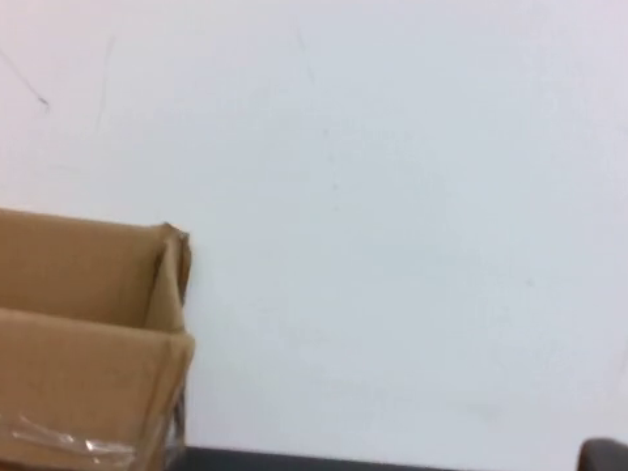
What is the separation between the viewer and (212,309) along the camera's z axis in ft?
2.008

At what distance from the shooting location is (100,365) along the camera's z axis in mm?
402

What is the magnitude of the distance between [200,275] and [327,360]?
0.124 meters

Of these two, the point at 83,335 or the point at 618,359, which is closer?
the point at 83,335

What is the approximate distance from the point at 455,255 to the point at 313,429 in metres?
0.188

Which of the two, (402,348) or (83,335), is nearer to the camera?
(83,335)

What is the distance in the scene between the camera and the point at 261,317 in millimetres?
618

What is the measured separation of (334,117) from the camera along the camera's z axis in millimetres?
577

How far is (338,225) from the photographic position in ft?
1.972

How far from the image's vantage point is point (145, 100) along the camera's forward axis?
1.843ft

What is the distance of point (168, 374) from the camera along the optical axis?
0.407m

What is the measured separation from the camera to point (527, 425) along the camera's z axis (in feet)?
2.193

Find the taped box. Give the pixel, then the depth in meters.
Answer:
(33,383), 0.401 meters

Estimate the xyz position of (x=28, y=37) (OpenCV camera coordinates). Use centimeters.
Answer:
(-19.0, -13.2, 54.3)

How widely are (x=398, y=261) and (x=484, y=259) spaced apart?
0.068 meters

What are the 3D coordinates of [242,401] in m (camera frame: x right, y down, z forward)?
(-0.058, 0.135, 0.640)

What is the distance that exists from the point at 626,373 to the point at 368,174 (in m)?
0.281

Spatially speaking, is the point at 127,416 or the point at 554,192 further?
the point at 554,192
